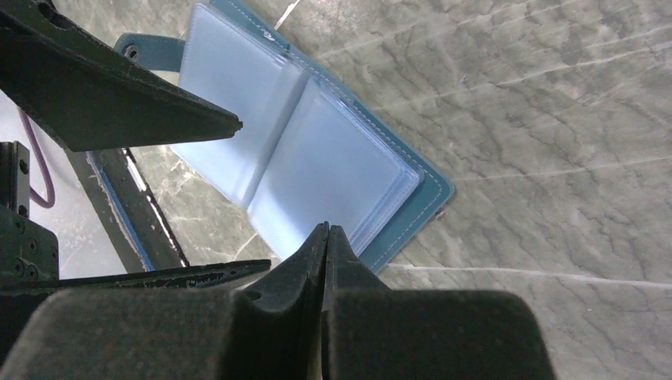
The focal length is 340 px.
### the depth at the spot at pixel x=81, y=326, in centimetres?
Measured from the camera, the spot at pixel x=81, y=326 is 3.1 centimetres away.

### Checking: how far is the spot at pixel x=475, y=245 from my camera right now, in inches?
The distance between the lens and the spot at pixel x=475, y=245 is 5.6 inches.

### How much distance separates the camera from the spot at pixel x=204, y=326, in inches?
From the lens, the spot at pixel x=204, y=326 is about 1.2 inches away.

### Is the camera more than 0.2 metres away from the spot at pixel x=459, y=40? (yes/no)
no

